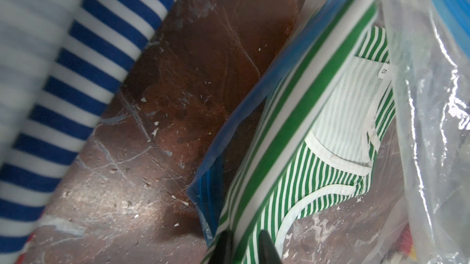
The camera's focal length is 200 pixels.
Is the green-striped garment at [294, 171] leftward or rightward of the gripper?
right

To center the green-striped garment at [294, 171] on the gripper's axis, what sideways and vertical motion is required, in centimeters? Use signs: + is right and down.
4.6, 2.9

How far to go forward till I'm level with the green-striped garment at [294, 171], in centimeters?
8.6

